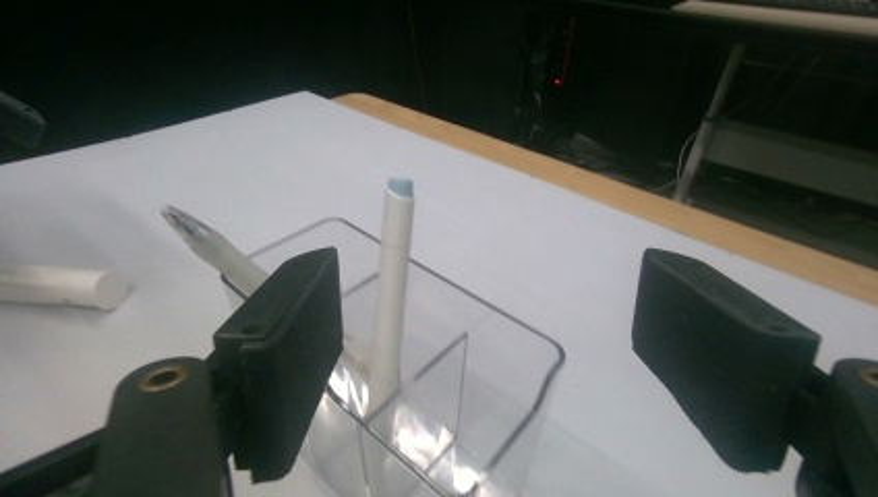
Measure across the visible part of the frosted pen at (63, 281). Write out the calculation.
Physical size ~ 2.3 cm
Edges: (62, 302), (64, 267)
Size in pixels = sqrt((64 - 62)**2 + (302 - 267)**2) = 35 px
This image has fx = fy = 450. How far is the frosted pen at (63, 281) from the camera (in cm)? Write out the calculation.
Distance from the camera = focal length * physical size / size in pixels = 450 * 2.3 / 35 = 29.6 cm
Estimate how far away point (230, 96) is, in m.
1.135
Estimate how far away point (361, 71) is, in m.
1.450
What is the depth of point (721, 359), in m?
0.073
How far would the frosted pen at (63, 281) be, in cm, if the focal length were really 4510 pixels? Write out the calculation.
Distance from the camera = focal length * physical size / size in pixels = 4510 * 2.3 / 35 = 296.4 cm
